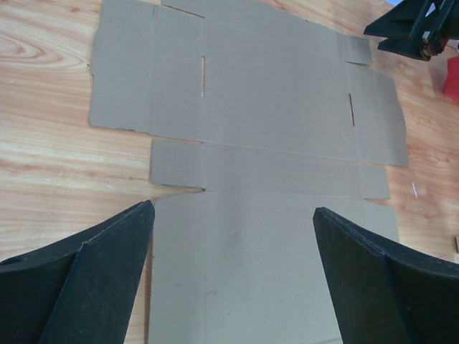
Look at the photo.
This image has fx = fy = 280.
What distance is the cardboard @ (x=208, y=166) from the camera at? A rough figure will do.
335 millimeters
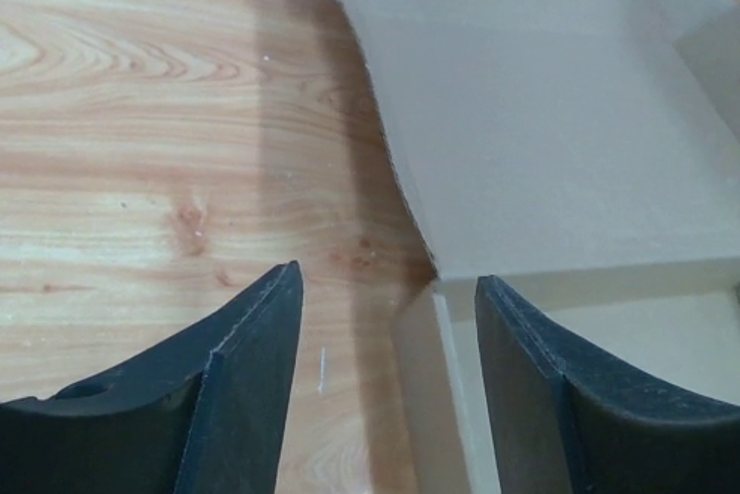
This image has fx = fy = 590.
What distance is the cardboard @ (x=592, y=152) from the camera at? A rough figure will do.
348 millimeters
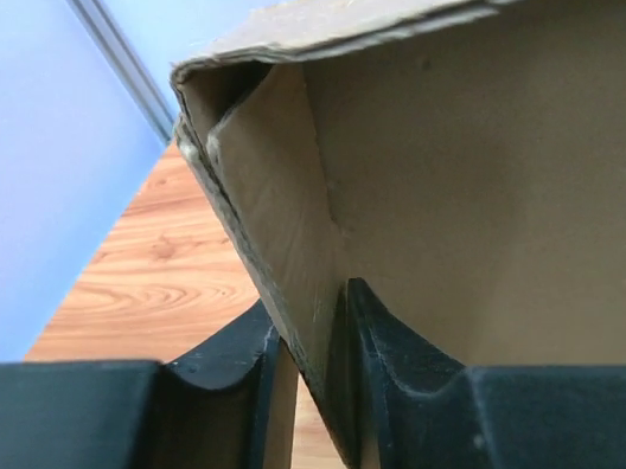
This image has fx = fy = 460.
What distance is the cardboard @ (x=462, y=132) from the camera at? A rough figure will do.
147 millimeters
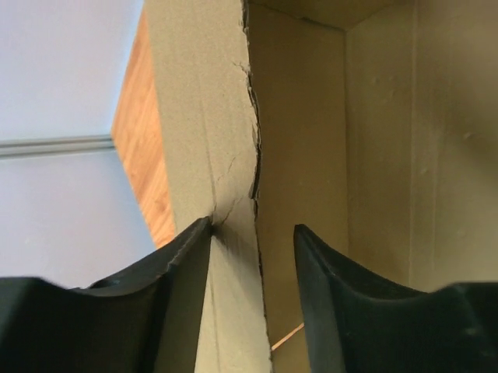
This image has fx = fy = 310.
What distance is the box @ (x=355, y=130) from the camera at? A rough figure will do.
266 millimeters
